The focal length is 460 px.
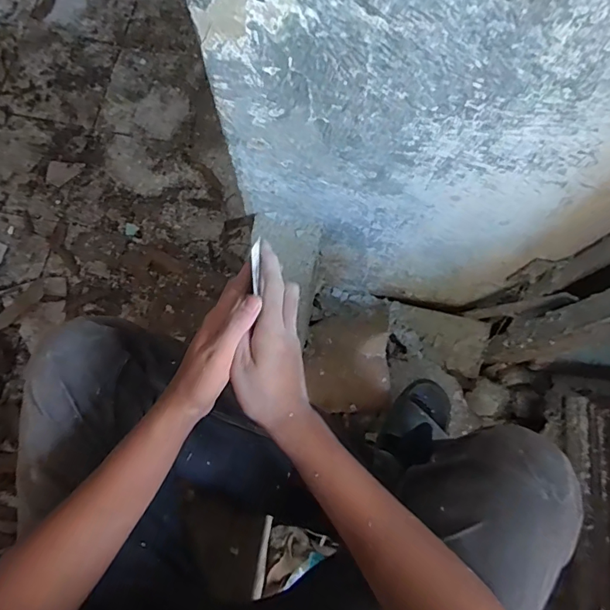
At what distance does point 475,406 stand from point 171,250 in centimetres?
87.4

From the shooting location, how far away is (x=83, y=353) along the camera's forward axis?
1.657 feet

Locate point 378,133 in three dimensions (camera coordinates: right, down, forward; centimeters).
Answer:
(7.5, -17.6, 46.9)

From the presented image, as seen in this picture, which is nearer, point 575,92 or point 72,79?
point 575,92

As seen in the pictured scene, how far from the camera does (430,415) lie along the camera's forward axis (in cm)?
86.7

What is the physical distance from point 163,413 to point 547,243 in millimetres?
572

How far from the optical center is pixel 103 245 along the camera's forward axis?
1.279 meters

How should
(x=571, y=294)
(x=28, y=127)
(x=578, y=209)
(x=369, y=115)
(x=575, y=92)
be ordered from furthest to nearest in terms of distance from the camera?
(x=28, y=127), (x=571, y=294), (x=578, y=209), (x=369, y=115), (x=575, y=92)

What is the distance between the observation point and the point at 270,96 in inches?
17.39

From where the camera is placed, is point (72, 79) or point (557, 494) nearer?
point (557, 494)

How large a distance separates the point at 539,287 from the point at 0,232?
1.358 m

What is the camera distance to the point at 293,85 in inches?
16.53

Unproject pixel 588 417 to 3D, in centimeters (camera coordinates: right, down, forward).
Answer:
(48.4, 19.2, 78.2)

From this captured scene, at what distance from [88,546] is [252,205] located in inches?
18.36

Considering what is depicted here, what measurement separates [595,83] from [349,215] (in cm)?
35.1

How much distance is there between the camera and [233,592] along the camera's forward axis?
565mm

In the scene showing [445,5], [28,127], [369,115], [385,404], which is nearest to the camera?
[445,5]

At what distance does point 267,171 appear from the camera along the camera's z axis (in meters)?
0.579

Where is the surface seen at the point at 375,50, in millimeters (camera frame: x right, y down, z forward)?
(57, -204, 368)

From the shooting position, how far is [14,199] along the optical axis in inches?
51.70

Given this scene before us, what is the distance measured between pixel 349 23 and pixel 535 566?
0.453m

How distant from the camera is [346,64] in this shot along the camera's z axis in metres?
0.387
